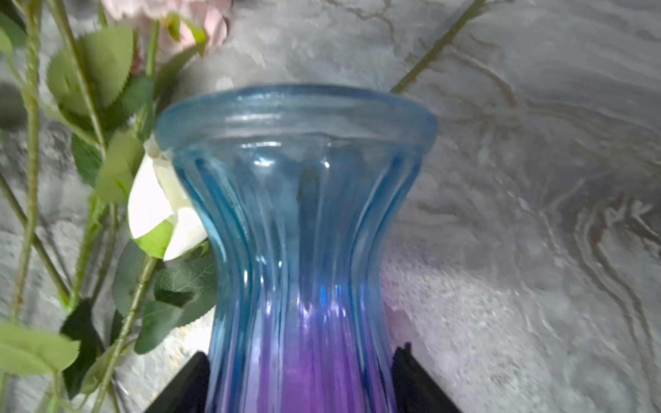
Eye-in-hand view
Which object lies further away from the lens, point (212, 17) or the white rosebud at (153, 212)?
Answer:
point (212, 17)
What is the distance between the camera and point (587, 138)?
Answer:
15.2 cm
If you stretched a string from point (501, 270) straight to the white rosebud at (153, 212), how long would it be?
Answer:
17.8 cm
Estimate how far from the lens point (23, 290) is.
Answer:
16.6 cm
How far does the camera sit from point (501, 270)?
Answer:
15.4 cm
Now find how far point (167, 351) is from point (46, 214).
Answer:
12.2 cm
